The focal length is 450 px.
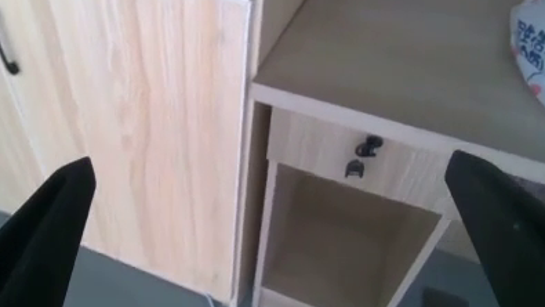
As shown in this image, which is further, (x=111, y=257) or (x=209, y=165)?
(x=111, y=257)

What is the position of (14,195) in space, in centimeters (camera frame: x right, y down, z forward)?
(-59.0, 9.6, 98.0)

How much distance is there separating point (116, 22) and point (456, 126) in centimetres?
43.2

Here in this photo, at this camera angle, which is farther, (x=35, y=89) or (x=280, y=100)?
(x=35, y=89)

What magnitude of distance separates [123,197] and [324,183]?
523mm

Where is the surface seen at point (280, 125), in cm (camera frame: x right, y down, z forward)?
(1.0, -3.6, 61.3)

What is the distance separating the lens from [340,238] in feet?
3.48

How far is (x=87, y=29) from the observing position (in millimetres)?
598

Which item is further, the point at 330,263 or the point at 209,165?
the point at 330,263

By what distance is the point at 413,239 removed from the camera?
0.79 metres

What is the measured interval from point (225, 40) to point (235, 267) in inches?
18.95

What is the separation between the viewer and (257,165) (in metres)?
0.72

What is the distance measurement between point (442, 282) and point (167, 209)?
710 mm

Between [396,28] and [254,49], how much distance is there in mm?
243

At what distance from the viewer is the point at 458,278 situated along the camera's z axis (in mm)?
1136

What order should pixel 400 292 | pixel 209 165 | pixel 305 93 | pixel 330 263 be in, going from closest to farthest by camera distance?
pixel 305 93, pixel 209 165, pixel 400 292, pixel 330 263

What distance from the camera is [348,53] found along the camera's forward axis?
63.4cm

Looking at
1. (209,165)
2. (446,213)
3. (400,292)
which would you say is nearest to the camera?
(446,213)

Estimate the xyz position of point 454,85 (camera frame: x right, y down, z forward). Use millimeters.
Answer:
(228, -84, 607)

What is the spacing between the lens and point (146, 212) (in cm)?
83.9

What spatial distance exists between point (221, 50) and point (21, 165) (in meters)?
0.57

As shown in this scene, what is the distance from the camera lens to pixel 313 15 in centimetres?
69.3

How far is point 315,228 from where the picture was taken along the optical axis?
1.07 m
